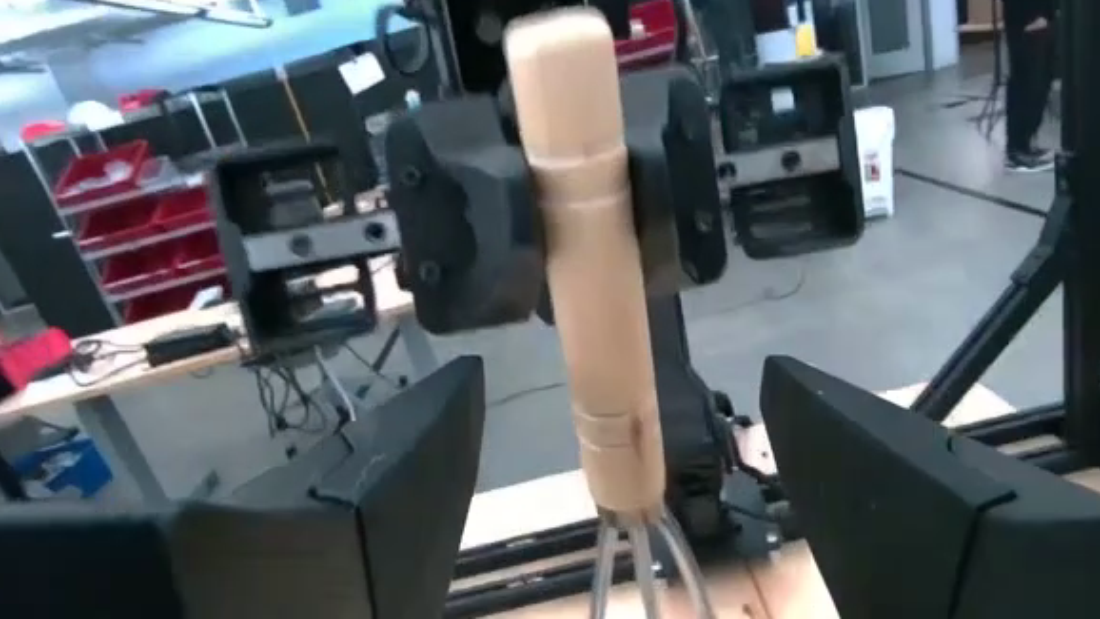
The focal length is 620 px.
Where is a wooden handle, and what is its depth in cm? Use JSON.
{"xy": [556, 40], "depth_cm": 9.0}
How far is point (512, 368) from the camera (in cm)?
301.2
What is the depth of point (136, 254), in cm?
424.8
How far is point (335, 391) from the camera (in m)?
2.85
